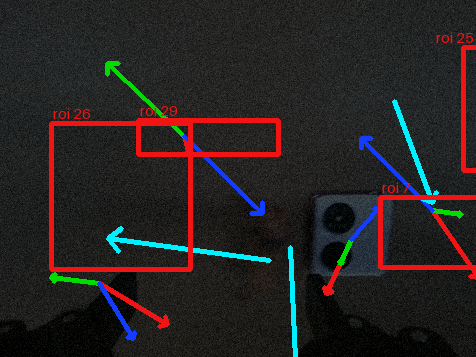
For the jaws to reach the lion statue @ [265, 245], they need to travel 3.2 cm to the right, 0.0 cm up and 8.3 cm forward.
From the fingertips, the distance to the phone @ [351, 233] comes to 15.6 cm.
